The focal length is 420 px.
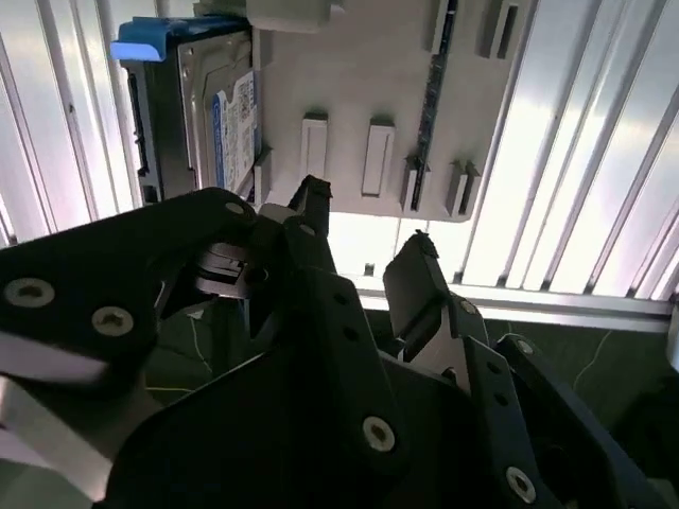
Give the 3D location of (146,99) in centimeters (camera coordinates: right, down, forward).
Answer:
(-7.1, -5.7, 15.6)

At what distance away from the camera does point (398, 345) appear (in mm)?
125

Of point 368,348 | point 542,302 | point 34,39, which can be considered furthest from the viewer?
point 542,302

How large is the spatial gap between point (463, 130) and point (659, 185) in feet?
0.543

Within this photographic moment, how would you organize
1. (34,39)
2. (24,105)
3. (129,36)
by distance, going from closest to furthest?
(129,36), (34,39), (24,105)

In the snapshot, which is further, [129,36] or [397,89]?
[397,89]

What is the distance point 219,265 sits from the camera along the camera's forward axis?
0.106 meters

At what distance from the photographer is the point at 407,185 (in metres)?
0.301

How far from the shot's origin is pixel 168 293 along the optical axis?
0.095m

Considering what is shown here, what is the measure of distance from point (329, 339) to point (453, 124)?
26.4 centimetres

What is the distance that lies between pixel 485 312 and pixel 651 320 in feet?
0.514

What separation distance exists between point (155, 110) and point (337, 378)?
13.5cm

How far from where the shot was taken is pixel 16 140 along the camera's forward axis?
12.78 inches

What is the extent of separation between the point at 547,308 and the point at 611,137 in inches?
6.27

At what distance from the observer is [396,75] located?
28.6 centimetres

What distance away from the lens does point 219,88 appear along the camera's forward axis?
19.2 cm

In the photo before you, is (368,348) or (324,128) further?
(324,128)

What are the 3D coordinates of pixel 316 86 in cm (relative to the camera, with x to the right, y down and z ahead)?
(-1.4, -11.4, 28.9)

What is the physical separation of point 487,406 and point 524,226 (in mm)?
301

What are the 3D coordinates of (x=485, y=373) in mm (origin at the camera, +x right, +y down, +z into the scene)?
(32, 26, 90)

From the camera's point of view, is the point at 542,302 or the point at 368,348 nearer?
the point at 368,348

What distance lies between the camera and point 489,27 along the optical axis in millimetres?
262

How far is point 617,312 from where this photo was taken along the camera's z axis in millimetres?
388
